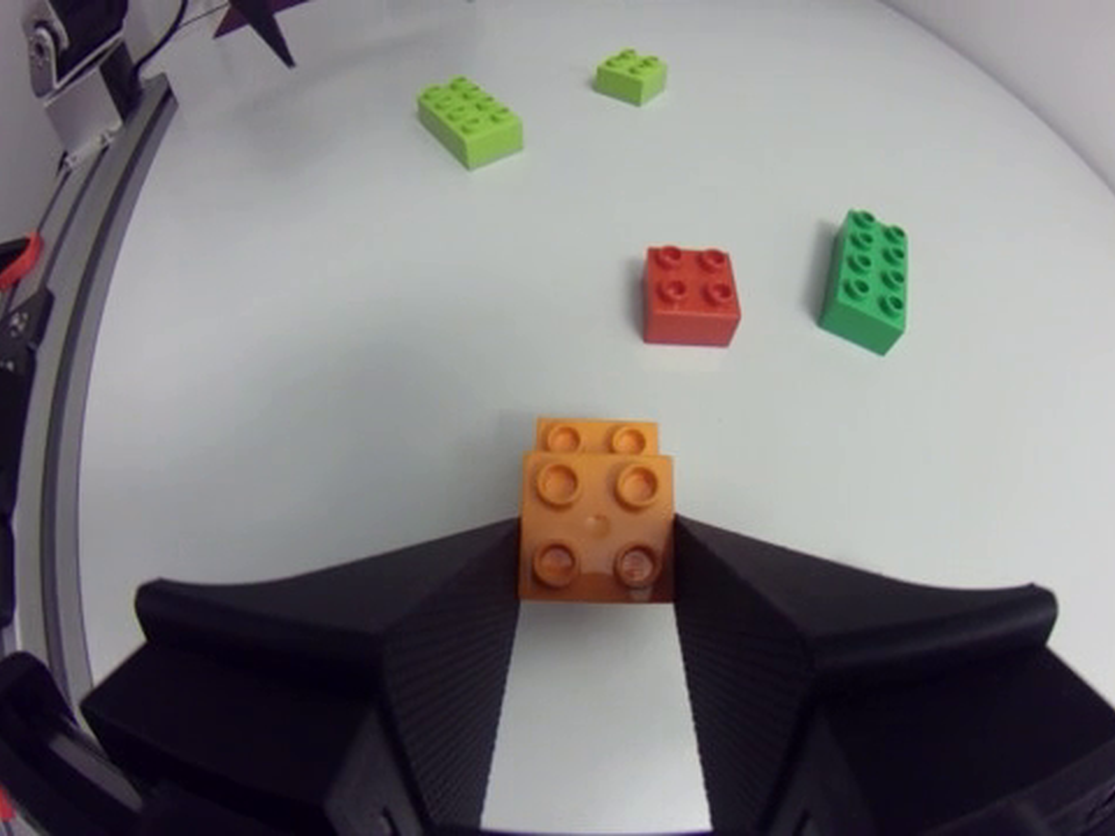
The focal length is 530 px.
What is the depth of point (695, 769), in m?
0.120
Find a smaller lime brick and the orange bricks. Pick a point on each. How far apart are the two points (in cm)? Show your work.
Smaller lime brick: at (630, 75), depth ≈ 26.2 cm
Orange bricks: at (600, 493), depth ≈ 11.1 cm
Offset in the image plane ≈ 20.1 cm
Depth offset = 26.2 - 11.1 = 15.1 cm
Straight-line distance = sqrt(offset in the image plane^2 + depth offset^2) = sqrt(20.1^2 + 15.1^2) = 25.1 cm
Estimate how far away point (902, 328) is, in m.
0.181
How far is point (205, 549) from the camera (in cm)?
13.8
